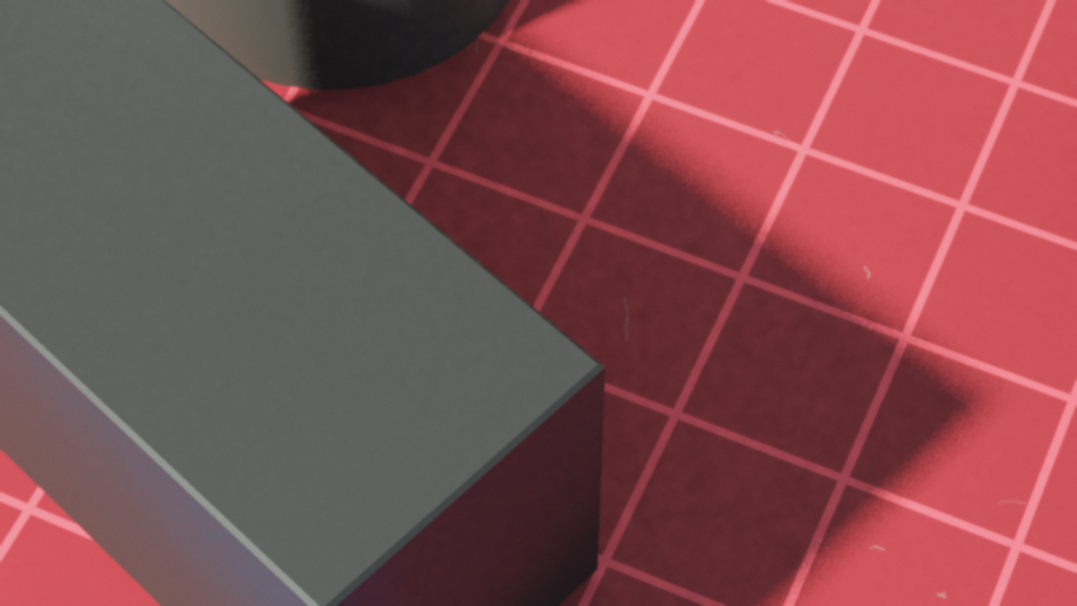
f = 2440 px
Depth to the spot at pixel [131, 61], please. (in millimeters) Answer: 386
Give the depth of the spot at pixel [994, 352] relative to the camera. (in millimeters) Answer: 437
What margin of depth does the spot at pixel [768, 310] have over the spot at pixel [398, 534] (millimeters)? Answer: 101
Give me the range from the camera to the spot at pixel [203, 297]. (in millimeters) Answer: 362
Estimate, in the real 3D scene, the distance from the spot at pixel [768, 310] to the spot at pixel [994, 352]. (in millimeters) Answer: 41
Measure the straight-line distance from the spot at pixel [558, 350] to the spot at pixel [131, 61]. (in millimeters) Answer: 86
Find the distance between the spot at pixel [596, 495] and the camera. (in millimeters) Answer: 389
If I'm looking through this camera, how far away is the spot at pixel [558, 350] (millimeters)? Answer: 357
